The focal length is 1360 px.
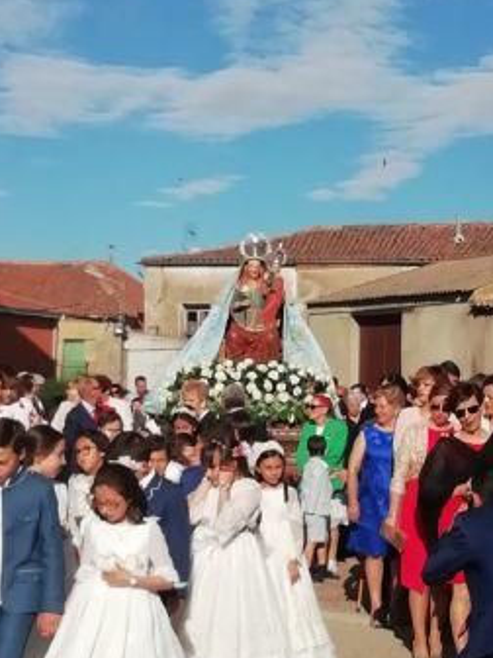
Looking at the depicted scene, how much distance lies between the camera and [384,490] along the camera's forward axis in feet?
33.5

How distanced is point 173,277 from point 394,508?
3941 centimetres

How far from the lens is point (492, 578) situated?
5.61 meters

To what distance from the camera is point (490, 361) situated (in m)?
28.5

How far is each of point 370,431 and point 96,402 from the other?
141 inches

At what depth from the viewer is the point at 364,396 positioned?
641 inches

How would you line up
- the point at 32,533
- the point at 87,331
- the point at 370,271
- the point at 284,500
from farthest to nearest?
the point at 87,331 > the point at 370,271 > the point at 284,500 > the point at 32,533

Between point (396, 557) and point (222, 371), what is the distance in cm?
633

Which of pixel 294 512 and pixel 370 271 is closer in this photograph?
pixel 294 512

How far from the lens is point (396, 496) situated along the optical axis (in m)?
9.09

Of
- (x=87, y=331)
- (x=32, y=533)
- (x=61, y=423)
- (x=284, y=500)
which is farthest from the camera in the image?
(x=87, y=331)

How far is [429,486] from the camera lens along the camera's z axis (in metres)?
8.55

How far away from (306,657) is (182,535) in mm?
1541

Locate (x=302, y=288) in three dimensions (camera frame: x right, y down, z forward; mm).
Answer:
(1837, -1314, 45074)

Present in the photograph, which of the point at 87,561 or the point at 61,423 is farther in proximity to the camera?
the point at 61,423

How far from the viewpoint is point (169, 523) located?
701 centimetres

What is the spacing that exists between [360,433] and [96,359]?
139ft

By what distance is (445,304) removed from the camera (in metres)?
30.7

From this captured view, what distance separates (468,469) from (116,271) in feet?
177

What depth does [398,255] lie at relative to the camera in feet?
147

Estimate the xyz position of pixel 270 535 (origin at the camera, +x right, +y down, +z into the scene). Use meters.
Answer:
(0.15, 1.26, 8.27)

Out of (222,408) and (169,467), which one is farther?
(222,408)

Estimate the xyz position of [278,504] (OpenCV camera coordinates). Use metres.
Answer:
(0.20, 1.07, 8.30)
